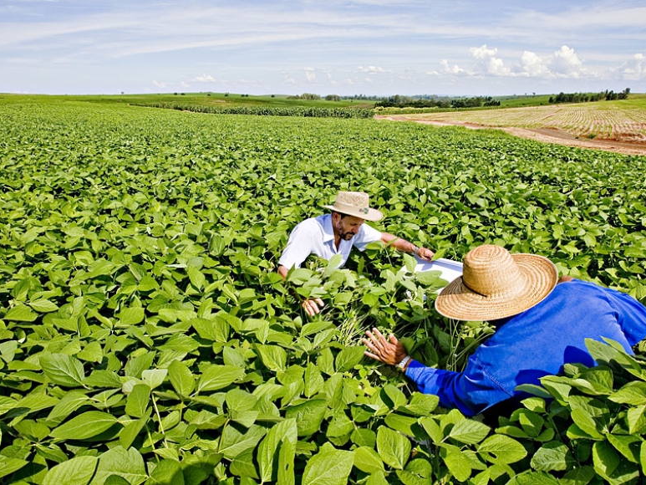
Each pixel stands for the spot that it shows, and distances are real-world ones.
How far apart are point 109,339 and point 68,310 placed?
467mm

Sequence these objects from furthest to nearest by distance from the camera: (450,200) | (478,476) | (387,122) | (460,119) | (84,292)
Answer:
(460,119), (387,122), (450,200), (84,292), (478,476)

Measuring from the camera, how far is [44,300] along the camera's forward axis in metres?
2.02

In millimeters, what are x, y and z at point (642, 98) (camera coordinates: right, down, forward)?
(62898, -28411, 76110)

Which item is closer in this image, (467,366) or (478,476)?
(478,476)

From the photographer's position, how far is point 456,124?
4272cm

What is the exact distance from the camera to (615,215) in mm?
4656

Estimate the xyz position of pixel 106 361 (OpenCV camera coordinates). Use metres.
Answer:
(-0.96, 0.53, 1.72)

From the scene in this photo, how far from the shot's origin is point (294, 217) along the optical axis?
408 cm

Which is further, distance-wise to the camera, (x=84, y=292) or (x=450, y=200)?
(x=450, y=200)

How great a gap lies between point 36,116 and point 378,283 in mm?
33016

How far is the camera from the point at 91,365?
5.79 feet

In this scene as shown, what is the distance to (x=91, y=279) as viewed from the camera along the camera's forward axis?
245cm

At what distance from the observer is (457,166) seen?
8.17 metres

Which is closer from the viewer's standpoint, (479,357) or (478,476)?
(478,476)

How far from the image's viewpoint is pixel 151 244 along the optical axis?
2.85m

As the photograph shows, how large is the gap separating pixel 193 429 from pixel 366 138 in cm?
1743

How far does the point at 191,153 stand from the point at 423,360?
881cm

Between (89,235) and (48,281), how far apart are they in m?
0.67

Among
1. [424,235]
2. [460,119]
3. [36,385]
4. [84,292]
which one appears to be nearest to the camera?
[36,385]

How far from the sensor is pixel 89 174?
6.48 m

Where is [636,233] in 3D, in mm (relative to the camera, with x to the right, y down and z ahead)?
(3084, -87, 3802)

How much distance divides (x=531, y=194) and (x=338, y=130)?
18168mm
